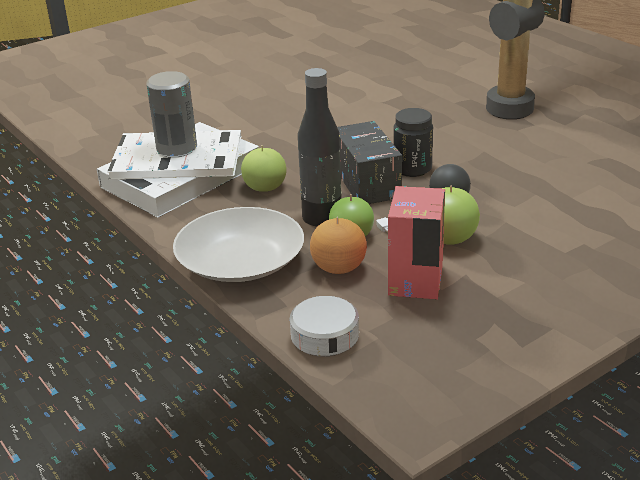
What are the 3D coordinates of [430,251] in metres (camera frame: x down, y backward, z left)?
(0.015, -1.185, -0.140)

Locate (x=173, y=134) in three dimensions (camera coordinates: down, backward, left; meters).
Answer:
(-0.164, -1.461, 0.228)

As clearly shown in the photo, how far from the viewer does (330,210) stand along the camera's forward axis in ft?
4.410

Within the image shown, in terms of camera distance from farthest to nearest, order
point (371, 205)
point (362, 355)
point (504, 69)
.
point (504, 69)
point (371, 205)
point (362, 355)

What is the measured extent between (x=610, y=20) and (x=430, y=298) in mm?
1639

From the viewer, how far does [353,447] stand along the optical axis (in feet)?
7.296

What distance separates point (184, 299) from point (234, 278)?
1.559 metres

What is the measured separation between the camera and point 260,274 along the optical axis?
1.232 metres

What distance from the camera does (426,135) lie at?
146.4 centimetres

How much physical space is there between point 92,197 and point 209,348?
3.664 feet

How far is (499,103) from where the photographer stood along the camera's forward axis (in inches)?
65.13

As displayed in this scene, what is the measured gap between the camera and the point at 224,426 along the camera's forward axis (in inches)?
90.59

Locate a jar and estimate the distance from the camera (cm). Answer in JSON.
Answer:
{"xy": [414, 140], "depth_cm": 146.2}

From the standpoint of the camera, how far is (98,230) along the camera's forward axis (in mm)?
3102

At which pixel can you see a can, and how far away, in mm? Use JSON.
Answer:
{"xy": [172, 114], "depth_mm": 1443}

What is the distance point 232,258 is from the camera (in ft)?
4.324

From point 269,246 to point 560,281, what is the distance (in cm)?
40.6

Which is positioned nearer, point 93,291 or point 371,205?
point 371,205

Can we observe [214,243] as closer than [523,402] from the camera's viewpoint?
No
